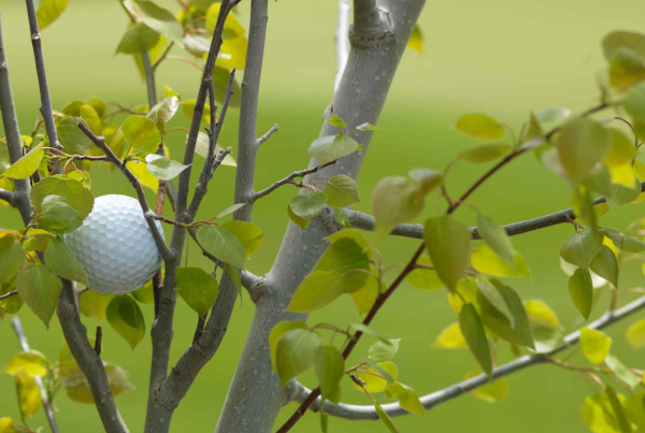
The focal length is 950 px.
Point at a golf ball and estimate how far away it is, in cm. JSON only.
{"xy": [115, 245], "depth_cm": 43.0}
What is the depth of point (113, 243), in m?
0.43
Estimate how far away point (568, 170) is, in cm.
28.3
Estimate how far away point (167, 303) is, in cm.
44.4
